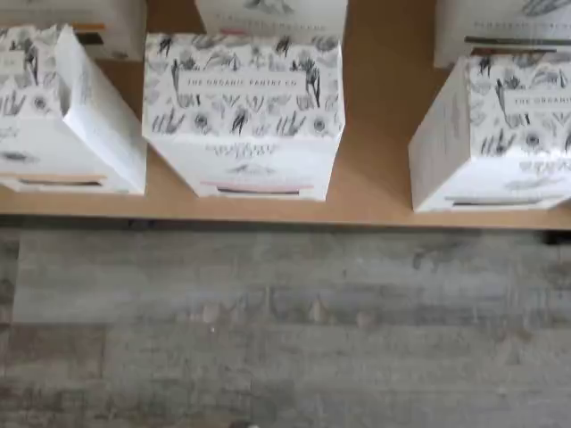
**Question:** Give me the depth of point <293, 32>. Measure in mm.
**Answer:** 446 millimeters.

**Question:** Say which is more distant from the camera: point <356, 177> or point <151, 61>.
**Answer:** Point <356, 177> is the more distant one.

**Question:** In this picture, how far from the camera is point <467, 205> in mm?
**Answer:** Estimated at 463 millimeters.

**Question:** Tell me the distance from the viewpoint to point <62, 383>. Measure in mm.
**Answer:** Somewhere near 541 millimeters.

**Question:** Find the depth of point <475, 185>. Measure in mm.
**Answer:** Maybe 389 millimeters.

